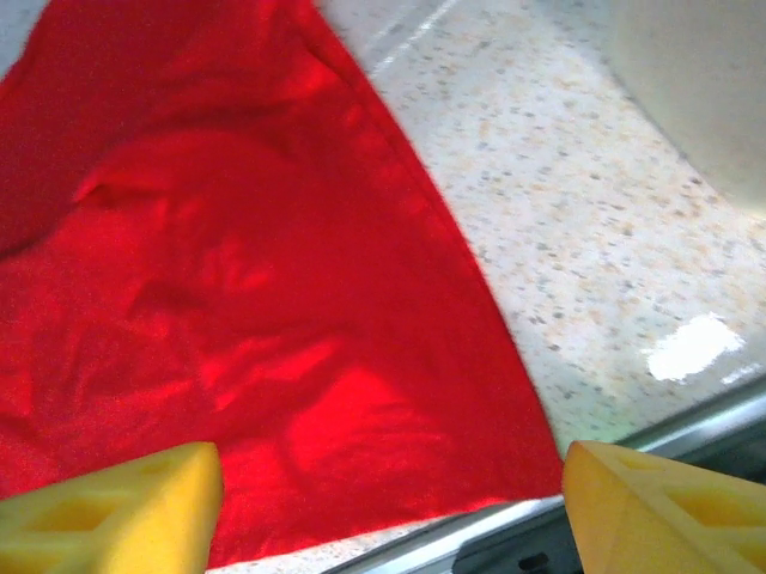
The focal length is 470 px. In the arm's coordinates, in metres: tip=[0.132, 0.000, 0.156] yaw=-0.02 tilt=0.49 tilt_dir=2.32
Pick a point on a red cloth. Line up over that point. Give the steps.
Red cloth: at (237, 266)
Going straight down, the gripper lands at: (494, 328)
Gap right in the picture ~ -0.148 m
Gap up in the picture ~ 0.029 m
Picture right, in the arm's axes = (cos(yaw), sin(yaw)) = (cos(-0.02), sin(-0.02)) = (1.000, -0.020)
Picture up, in the arm's axes = (-sin(yaw), cos(yaw)) = (0.020, 1.000)
Move = gap right * picture right + gap up * picture up = -0.148 * (1.000, -0.020) + 0.029 * (0.020, 1.000) = (-0.147, 0.032) m
Target = tip + move = (0.132, 0.000) + (-0.147, 0.032) = (-0.015, 0.032) m
Length of the move = sqrt((-0.147)**2 + 0.032**2) = 0.150 m
Lined up to begin with (within 0.02 m)? 0.150 >= 0.02, so no
